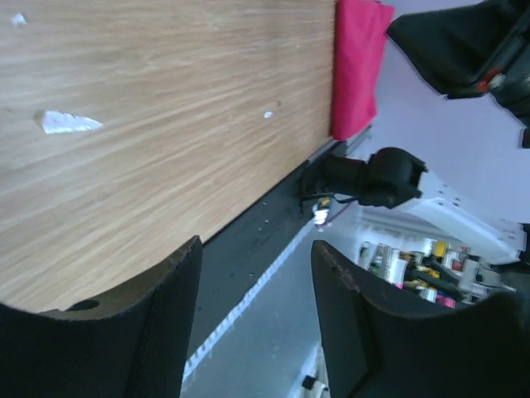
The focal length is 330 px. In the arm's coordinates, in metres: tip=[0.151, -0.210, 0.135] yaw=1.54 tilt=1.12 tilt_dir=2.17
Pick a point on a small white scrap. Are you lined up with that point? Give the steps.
Small white scrap: at (55, 122)
Where the gripper would land if lowered vertically: (92, 197)
Error right in the picture ≈ -0.016 m
Error up in the picture ≈ 0.049 m
Picture right, in the arm's axes = (cos(yaw), sin(yaw)) = (cos(1.54), sin(1.54)) = (0.031, 1.000)
Picture up, in the arm's axes = (-sin(yaw), cos(yaw)) = (-1.000, 0.031)
Move = error right × picture right + error up × picture up = -0.016 × (0.031, 1.000) + 0.049 × (-1.000, 0.031) = (-0.049, -0.014) m
New position = tip + move = (0.151, -0.210) + (-0.049, -0.014) = (0.102, -0.224) m
Distance to move = √((-0.049)² + (-0.014)²) = 0.051 m
Lined up (within 0.02 m)? 0.051 ≥ 0.02, so no
